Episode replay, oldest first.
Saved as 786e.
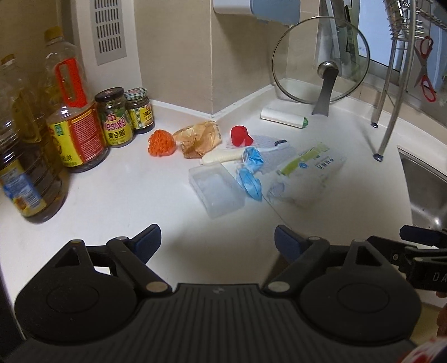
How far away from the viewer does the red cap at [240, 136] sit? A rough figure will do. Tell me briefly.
I'd say 0.38m.
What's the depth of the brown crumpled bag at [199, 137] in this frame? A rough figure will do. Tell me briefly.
Looks like 0.36m.
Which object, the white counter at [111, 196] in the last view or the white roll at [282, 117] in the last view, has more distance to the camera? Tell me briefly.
The white roll is the farther one.
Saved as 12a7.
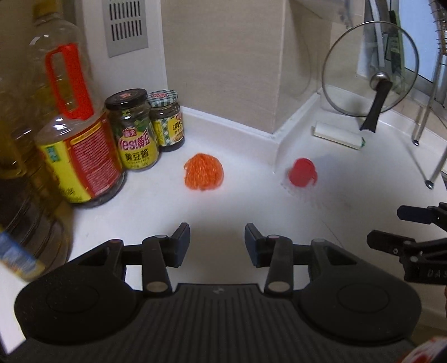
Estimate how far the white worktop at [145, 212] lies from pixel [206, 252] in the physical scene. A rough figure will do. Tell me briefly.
It comes to 0.10m.
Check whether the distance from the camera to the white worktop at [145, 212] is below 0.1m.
no
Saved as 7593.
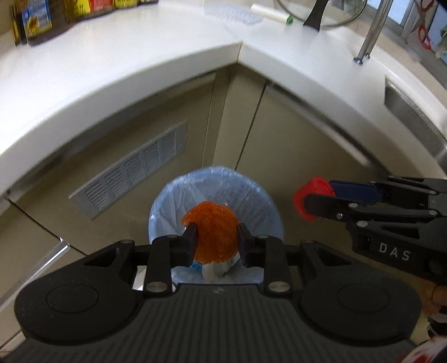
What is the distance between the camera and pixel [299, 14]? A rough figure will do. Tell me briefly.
That's 0.57m.
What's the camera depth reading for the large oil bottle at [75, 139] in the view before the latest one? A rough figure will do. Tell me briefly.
Roughly 0.20m from the viewpoint.
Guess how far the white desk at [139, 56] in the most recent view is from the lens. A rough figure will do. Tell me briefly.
Somewhere near 0.20m.
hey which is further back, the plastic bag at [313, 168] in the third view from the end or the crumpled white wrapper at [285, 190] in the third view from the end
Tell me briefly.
the plastic bag
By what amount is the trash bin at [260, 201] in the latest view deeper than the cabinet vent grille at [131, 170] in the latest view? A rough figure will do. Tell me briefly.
Looks like 0.10m.
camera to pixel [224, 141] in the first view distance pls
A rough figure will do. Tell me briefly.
0.43m from the camera.
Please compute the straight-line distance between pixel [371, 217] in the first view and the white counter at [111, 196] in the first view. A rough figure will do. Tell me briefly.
approx 0.44m
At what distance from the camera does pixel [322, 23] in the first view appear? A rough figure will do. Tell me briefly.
Estimated at 0.50m.
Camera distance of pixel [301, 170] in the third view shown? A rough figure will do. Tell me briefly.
Pixel [301, 170] in the third view shown sits about 0.36m away.
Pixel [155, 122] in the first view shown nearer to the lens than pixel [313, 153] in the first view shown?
no
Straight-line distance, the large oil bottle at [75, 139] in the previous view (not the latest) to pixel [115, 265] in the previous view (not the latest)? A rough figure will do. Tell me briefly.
I'd say 0.19m.
